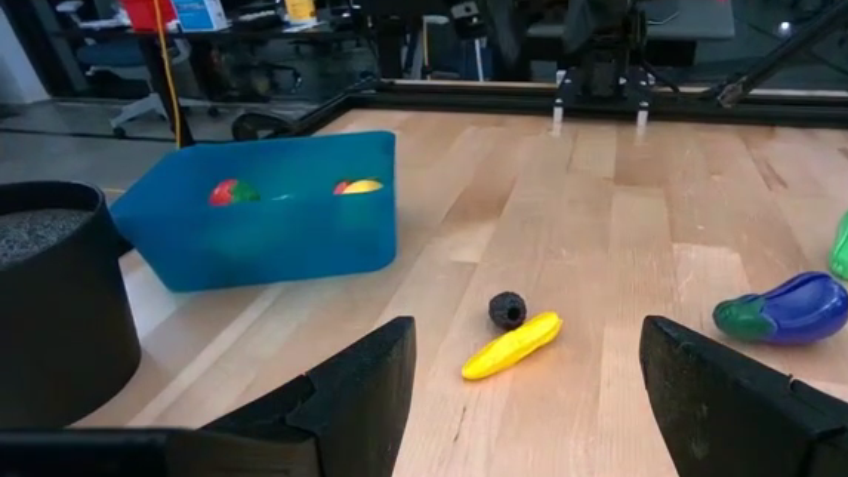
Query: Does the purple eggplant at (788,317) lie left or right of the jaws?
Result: Right
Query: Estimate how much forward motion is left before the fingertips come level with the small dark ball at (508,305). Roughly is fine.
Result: ~0.16 m
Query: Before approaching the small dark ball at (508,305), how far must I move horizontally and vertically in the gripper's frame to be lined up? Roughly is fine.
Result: 0.01 m right; 0.07 m down
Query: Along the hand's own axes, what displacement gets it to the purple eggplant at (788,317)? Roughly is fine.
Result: 0.16 m right; 0.06 m down; 0.13 m forward
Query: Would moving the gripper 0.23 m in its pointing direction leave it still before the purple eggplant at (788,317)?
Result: No
